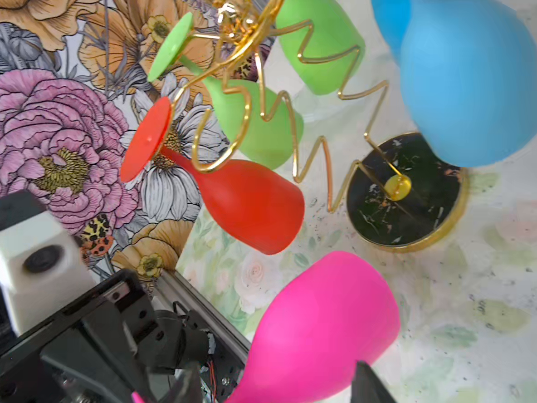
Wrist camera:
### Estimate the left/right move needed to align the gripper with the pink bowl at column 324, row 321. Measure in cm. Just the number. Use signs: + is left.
-3.3

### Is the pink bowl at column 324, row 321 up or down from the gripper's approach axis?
down

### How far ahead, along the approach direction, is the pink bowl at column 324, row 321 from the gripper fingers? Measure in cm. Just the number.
8.2

